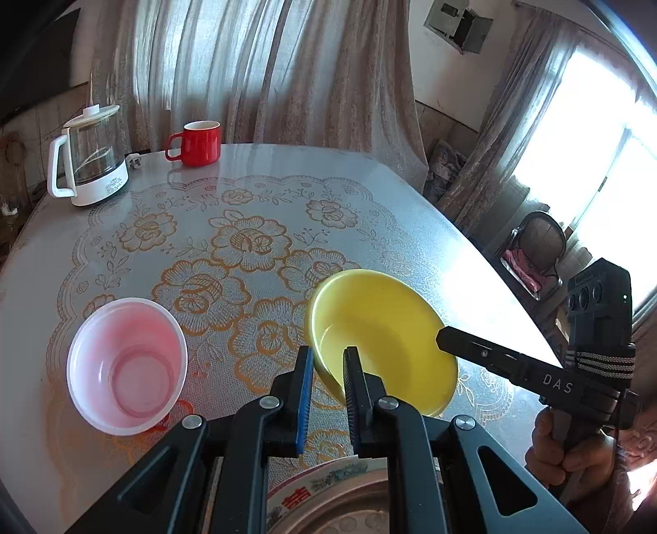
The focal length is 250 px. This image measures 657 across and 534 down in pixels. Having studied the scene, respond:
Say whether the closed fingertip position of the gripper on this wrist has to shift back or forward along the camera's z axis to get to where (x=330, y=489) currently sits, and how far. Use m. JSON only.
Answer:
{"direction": "back", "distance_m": 0.018}

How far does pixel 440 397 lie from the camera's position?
0.145m

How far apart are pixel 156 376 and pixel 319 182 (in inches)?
18.00

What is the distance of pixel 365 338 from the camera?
0.185 metres

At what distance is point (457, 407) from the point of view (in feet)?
0.793

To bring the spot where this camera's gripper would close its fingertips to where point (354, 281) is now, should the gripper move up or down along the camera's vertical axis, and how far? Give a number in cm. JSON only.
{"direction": "up", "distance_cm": 3.9}

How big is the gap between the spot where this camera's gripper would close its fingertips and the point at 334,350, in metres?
0.039

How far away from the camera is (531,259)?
1559mm

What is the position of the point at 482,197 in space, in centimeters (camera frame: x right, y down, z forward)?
(143.0, -81.8, 189.2)

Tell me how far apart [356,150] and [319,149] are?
3.242 ft

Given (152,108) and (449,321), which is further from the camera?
(152,108)

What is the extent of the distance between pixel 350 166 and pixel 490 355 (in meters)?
0.600

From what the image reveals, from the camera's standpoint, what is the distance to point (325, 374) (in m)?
0.123

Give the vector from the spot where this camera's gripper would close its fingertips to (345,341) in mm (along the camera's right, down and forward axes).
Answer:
(14, 3, 45)

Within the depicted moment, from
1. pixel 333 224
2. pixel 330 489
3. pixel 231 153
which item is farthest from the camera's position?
pixel 231 153

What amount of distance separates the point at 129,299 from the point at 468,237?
2545 mm

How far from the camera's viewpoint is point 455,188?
6.575 feet

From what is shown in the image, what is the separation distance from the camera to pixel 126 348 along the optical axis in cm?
17.5

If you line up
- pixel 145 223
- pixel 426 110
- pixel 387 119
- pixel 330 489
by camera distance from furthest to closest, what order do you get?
pixel 426 110 → pixel 387 119 → pixel 145 223 → pixel 330 489

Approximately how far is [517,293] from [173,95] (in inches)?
101.39

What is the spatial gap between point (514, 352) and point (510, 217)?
2348mm

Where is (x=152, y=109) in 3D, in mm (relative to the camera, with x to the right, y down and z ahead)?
(-1042, -1062, 954)

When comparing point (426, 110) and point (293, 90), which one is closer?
point (293, 90)

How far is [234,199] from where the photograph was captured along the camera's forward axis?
0.385 m

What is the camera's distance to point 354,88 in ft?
4.005

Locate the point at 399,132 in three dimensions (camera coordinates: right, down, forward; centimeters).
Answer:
(53.0, -112.1, 153.1)

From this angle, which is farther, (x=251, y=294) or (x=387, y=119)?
(x=387, y=119)
